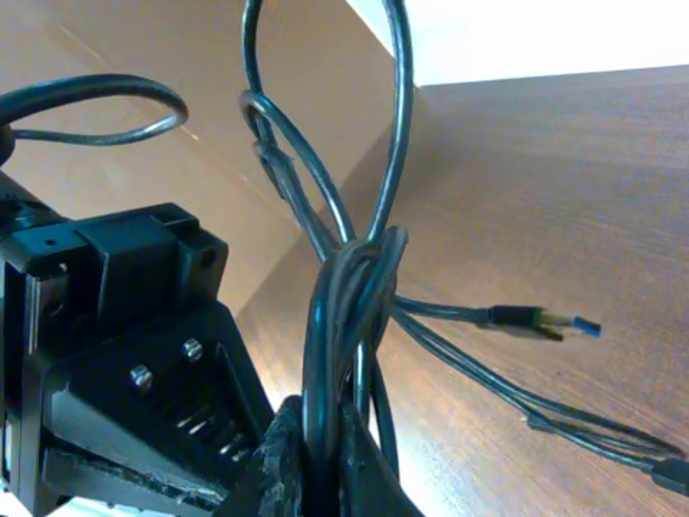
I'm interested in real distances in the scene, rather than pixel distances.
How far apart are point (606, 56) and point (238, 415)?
0.70 m

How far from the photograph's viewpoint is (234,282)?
1.01m

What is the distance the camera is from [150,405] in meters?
0.14

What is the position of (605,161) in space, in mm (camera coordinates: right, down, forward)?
(309, -115, 562)

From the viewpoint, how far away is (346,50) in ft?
3.22

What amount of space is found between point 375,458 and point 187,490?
89 millimetres

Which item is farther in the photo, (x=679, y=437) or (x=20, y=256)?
(x=679, y=437)

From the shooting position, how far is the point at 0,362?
0.14 metres

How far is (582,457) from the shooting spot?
0.40 m

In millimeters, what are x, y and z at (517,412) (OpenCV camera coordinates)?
(167, 149, 457)

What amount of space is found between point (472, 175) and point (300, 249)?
41.8 cm

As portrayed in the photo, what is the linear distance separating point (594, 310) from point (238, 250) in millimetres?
718

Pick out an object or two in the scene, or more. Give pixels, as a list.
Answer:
- loose silver-tipped plug (546, 319)

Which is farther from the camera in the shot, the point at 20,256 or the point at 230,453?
the point at 230,453

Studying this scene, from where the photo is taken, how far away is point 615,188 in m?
0.53

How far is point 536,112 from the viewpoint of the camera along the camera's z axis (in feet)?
2.33

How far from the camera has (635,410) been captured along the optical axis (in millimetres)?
389

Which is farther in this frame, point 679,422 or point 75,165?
point 75,165
